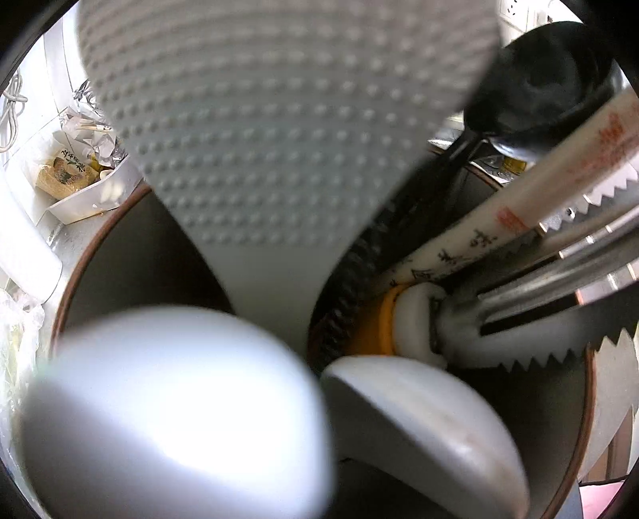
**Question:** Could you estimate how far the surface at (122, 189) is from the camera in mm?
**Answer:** 245

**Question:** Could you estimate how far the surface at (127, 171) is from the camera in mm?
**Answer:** 242

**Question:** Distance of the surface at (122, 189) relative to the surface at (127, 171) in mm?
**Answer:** 25

